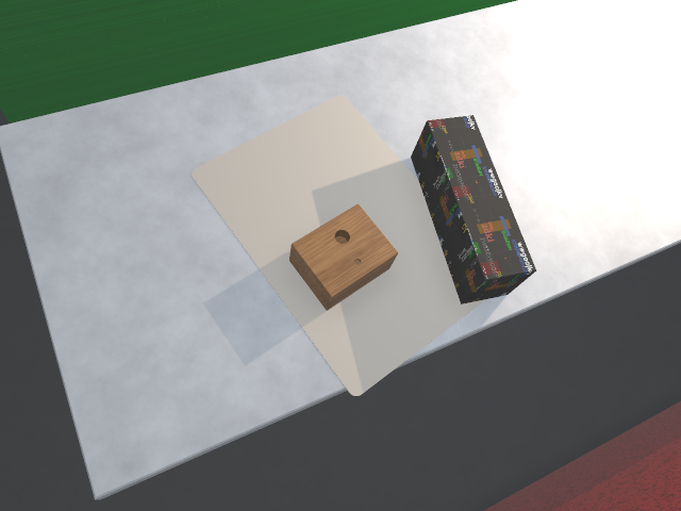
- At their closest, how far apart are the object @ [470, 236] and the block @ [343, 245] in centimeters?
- roughly 8.5 centimetres
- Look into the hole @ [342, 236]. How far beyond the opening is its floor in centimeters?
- roughly 1.9 centimetres
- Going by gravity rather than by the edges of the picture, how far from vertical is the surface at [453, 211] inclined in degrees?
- roughly 1°
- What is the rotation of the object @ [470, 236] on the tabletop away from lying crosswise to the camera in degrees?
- roughly 76°
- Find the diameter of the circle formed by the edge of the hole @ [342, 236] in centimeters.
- roughly 2.0 centimetres
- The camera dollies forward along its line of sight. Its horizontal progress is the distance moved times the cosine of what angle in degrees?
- roughly 65°
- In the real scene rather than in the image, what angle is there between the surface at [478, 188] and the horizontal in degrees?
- roughly 0°
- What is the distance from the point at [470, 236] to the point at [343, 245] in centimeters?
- roughly 16.5 centimetres
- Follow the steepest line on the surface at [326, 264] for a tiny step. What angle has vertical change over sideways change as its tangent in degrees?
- roughly 0°
